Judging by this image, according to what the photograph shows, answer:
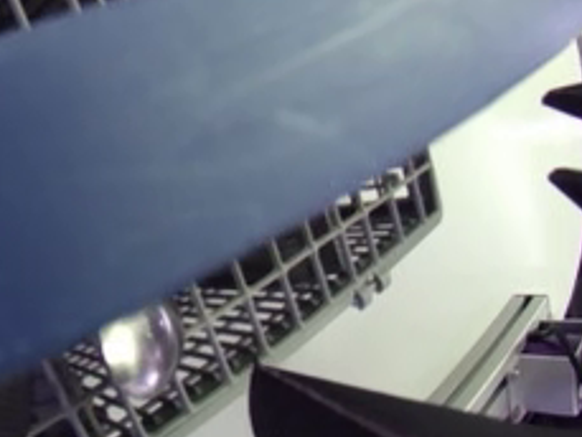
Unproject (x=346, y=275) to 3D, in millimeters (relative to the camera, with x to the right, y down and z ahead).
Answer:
(18, 18, 186)

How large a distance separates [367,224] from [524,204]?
0.460 m

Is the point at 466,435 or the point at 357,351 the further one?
the point at 357,351

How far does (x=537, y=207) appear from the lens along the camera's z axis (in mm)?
622

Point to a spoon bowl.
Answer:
(133, 351)

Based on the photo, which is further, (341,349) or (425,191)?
(341,349)

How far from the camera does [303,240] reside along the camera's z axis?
17.5 centimetres

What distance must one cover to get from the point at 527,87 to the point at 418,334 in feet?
1.219

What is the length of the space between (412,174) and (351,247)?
0.041 m

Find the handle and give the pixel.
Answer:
[115, 148]

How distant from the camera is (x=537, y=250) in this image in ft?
2.016

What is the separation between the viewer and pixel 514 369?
1.517 ft

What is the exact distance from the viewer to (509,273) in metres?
0.553

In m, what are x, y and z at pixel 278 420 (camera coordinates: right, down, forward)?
(-0.001, 0.034, 0.094)

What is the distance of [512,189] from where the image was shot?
1.874 feet

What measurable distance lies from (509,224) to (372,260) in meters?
0.417

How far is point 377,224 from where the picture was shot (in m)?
0.204

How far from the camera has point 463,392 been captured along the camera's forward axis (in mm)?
427
